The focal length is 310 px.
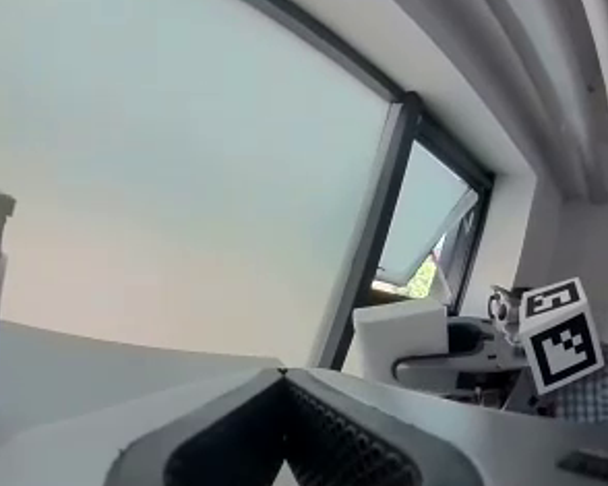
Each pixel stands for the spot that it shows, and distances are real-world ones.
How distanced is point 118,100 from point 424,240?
1.72 metres

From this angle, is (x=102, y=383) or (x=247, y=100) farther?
(x=247, y=100)

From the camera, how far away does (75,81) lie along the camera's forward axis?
62.4cm

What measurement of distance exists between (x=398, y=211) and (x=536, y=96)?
89.6cm

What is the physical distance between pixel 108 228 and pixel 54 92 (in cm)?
39.0

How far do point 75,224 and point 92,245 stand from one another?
2.82 inches

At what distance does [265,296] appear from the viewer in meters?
1.11

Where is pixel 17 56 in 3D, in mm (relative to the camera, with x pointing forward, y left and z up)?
(519, 715, 454)

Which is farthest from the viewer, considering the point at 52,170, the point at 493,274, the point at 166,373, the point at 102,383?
the point at 493,274

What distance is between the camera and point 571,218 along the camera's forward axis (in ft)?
6.82

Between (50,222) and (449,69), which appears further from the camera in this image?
(449,69)

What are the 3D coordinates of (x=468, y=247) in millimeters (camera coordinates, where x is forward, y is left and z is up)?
(1786, -997, -36)

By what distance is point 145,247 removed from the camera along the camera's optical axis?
0.83 m

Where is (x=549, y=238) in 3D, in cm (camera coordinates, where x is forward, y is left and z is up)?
(193.4, -175.6, 0.1)

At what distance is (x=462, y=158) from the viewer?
153.1 centimetres

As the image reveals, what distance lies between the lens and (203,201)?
90.3cm

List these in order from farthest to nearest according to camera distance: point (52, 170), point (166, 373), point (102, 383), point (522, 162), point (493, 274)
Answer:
point (493, 274), point (522, 162), point (52, 170), point (166, 373), point (102, 383)

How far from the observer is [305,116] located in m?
1.04

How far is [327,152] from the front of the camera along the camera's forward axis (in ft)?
3.71

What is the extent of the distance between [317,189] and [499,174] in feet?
4.29

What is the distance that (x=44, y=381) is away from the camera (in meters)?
0.33

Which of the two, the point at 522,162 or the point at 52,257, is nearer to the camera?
the point at 52,257

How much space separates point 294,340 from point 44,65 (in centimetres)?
123.0
